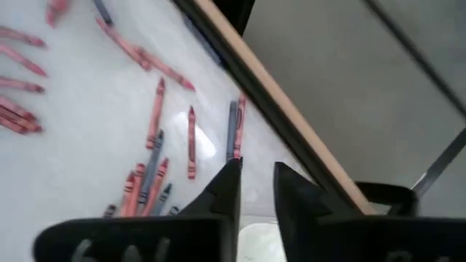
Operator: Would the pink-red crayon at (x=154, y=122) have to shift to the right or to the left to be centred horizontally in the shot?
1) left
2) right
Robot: 2
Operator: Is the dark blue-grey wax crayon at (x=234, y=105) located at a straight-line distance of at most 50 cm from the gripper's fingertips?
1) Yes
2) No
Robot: 1
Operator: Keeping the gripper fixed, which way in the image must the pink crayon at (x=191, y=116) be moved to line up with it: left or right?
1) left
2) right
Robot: 2
